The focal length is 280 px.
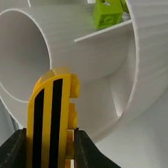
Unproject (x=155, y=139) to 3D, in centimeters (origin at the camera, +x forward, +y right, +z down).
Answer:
(26.9, 6.8, 5.3)

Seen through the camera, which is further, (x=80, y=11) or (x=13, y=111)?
(x=13, y=111)

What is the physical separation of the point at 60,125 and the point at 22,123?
115mm

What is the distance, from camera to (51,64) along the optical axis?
0.163 metres

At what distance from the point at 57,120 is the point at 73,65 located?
0.181 feet

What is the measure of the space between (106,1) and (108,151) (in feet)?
0.563

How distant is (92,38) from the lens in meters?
0.184

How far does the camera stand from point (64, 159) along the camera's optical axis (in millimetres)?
133

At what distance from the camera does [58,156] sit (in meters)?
0.132

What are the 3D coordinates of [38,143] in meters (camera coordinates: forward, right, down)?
(0.132, -0.022, 0.029)

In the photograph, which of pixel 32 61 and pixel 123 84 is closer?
pixel 32 61

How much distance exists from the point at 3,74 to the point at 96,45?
0.071 m

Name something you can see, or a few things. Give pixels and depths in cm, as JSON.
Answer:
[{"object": "round white dish", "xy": [154, 26], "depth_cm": 16.9}]

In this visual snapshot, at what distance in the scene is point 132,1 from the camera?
0.509ft

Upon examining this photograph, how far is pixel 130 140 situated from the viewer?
0.940 feet

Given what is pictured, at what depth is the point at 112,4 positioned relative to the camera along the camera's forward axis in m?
0.196

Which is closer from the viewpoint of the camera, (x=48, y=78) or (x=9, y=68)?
(x=48, y=78)

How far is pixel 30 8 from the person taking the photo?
0.574 ft
